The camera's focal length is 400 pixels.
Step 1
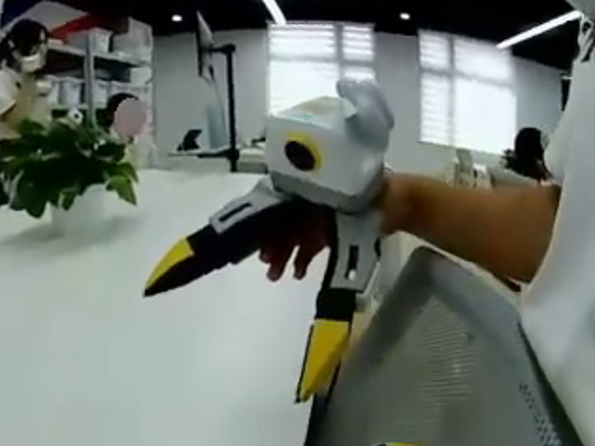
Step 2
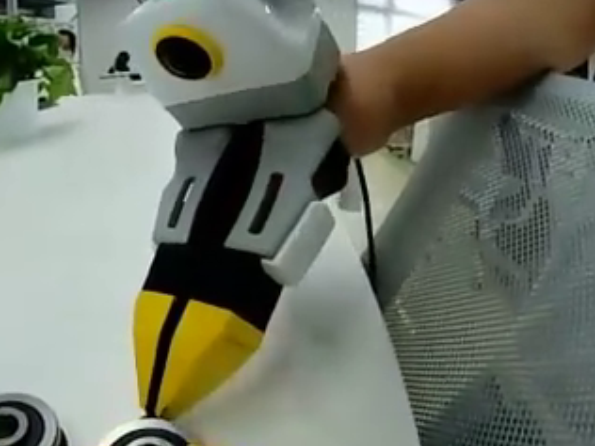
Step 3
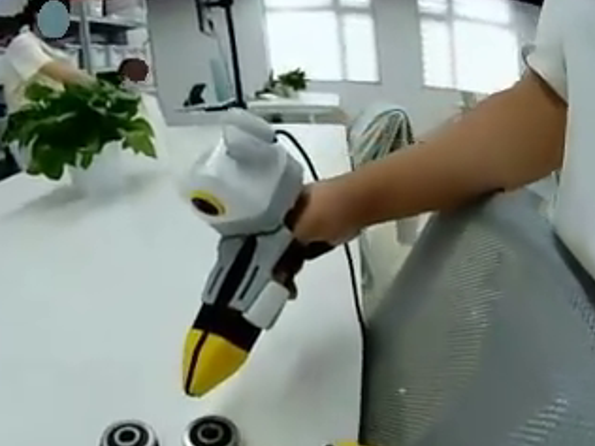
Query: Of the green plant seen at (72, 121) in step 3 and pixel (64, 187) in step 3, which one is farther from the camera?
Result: pixel (64, 187) in step 3
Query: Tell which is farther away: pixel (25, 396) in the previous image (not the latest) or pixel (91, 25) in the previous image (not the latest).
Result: pixel (91, 25) in the previous image (not the latest)
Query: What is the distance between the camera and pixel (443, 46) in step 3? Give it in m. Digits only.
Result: 5.30
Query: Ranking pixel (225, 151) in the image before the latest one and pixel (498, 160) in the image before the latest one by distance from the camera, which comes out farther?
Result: pixel (498, 160) in the image before the latest one
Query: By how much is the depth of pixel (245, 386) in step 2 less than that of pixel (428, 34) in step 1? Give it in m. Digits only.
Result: 5.27
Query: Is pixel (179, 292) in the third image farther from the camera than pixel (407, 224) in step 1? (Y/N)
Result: Y.
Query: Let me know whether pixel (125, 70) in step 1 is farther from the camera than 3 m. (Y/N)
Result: Y.
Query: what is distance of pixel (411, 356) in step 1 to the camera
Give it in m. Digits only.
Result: 0.32
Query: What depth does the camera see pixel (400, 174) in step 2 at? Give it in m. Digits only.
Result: 4.22
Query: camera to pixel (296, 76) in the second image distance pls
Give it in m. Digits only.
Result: 0.14
